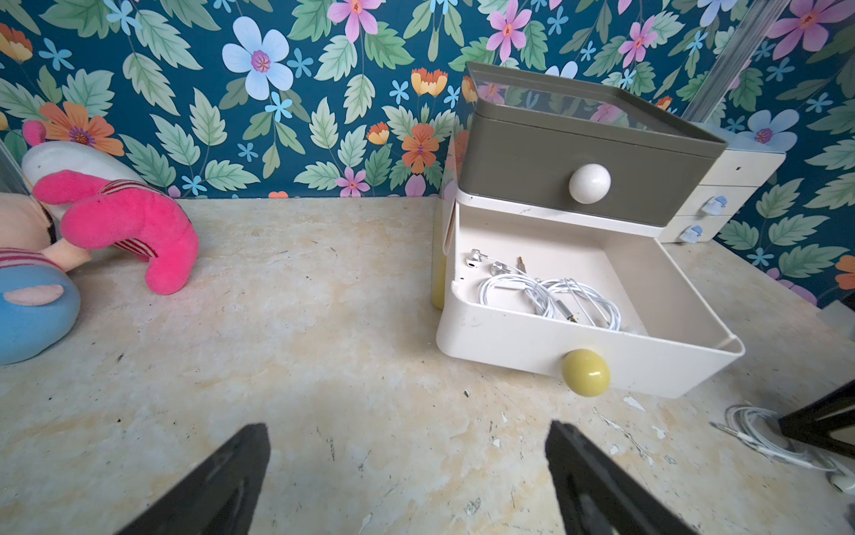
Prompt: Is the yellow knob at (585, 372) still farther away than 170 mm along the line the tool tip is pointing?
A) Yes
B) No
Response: B

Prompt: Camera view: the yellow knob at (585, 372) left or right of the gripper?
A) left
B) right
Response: B

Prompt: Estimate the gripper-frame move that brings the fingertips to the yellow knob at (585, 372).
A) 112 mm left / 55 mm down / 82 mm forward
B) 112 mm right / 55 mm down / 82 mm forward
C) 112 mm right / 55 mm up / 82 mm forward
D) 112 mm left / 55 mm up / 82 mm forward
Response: B

